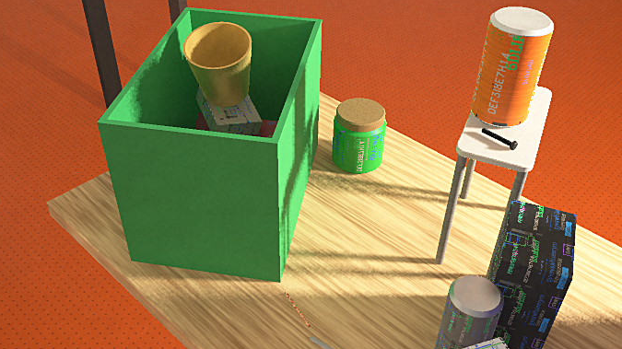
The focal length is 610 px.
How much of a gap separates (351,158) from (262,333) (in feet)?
1.047

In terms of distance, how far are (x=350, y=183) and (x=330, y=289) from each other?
21.0 cm

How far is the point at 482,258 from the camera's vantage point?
81.8 cm

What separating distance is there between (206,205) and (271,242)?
8.9 centimetres

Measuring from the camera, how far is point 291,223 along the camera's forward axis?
0.814 metres

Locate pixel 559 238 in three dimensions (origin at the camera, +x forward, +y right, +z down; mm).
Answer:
(618, 250, 65)

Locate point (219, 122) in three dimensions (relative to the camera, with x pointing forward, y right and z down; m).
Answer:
(0.834, -0.124, -0.072)

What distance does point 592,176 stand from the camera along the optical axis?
7.442 feet

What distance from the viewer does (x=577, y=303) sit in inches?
30.03

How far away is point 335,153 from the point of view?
94.4 centimetres

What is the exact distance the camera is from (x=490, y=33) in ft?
2.164

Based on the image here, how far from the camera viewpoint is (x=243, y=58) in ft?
2.562

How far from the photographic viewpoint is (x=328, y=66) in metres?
2.858

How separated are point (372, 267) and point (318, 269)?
71mm

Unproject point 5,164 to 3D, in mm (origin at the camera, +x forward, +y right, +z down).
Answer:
(2256, -1128, -38)

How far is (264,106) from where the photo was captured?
0.969 m

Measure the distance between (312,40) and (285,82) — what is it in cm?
12.8
